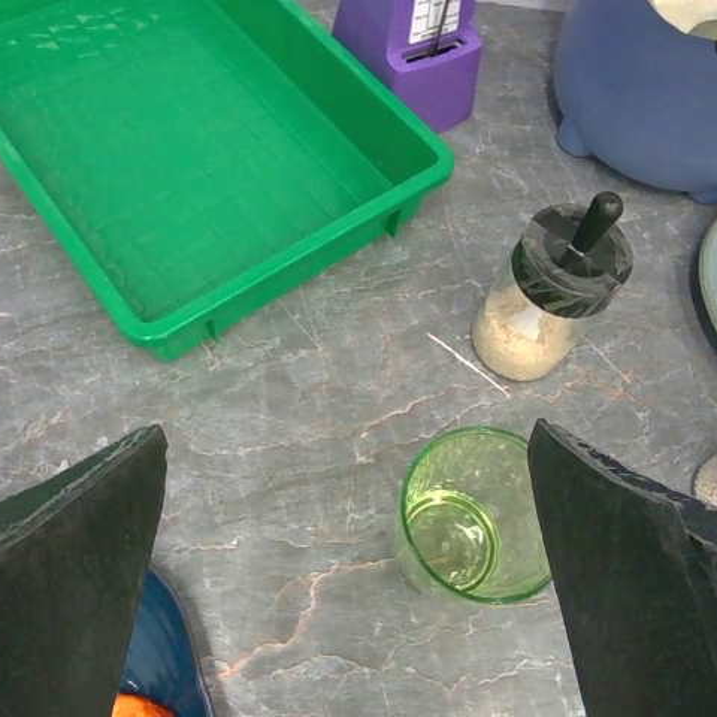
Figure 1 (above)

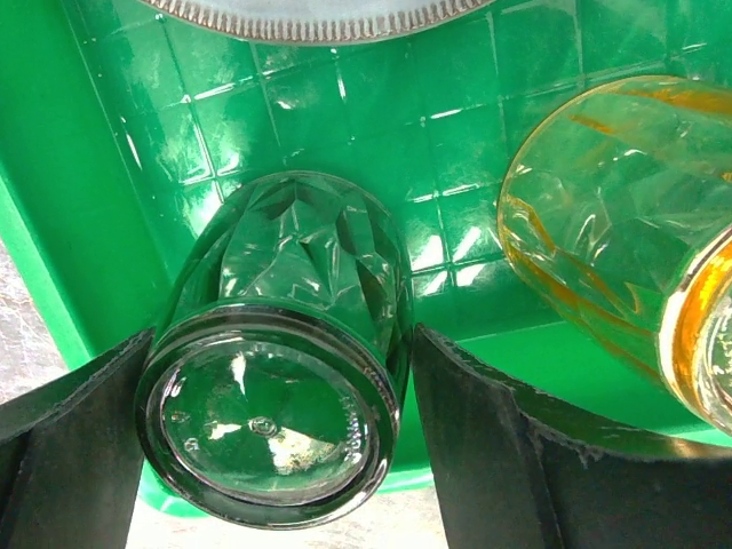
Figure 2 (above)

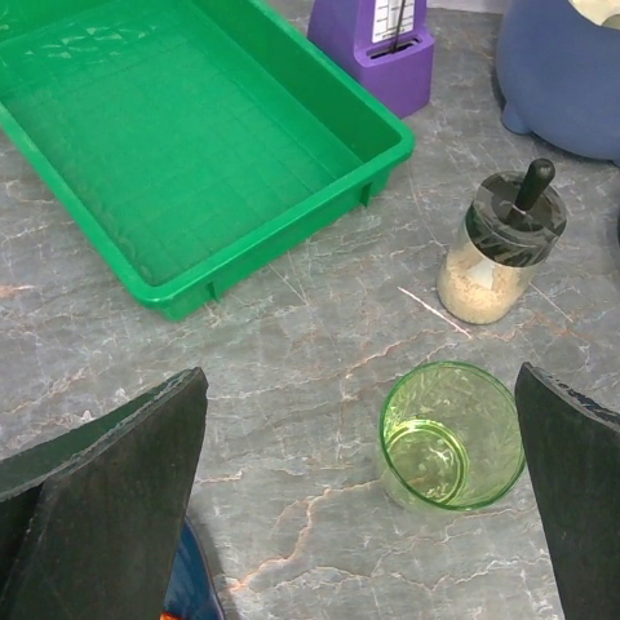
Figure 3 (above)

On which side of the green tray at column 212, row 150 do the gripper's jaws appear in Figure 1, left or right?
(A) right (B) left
(A) right

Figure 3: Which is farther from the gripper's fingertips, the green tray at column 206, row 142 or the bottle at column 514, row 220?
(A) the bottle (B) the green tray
(B) the green tray

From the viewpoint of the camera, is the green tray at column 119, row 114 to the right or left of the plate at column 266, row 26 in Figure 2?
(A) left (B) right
(A) left

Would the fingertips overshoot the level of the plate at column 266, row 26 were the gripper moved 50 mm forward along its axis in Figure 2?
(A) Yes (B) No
(B) No

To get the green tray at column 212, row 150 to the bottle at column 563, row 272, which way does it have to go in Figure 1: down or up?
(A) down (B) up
(A) down

